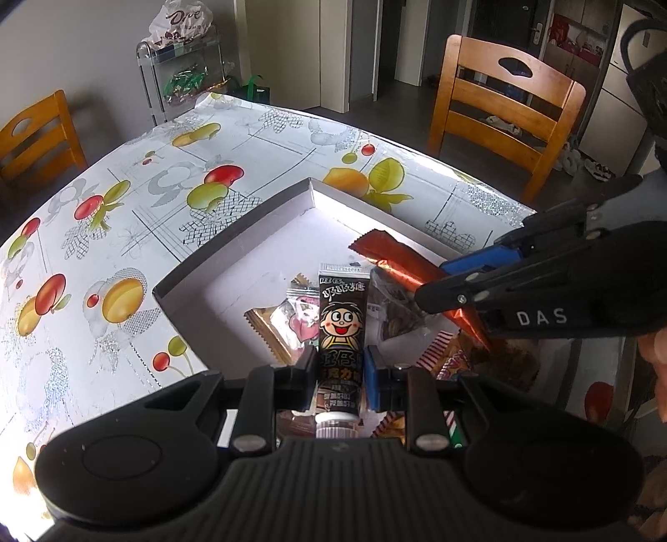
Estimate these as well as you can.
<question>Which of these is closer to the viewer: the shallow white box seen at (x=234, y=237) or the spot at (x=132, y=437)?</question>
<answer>The spot at (x=132, y=437), by the look of it.</answer>
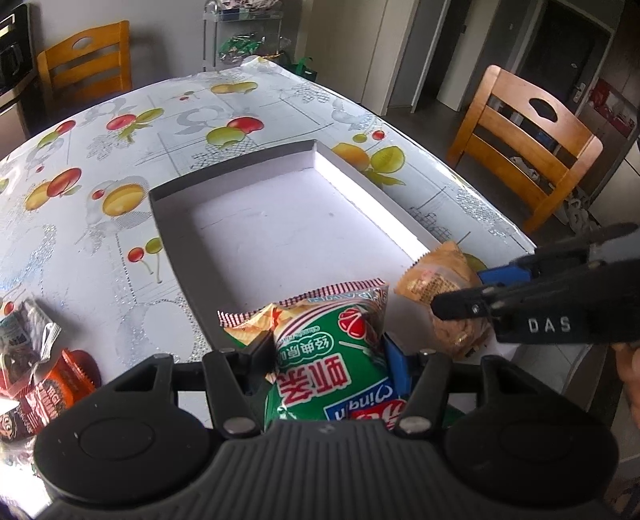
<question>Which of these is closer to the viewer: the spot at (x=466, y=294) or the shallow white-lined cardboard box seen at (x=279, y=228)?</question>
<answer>The spot at (x=466, y=294), by the look of it.</answer>
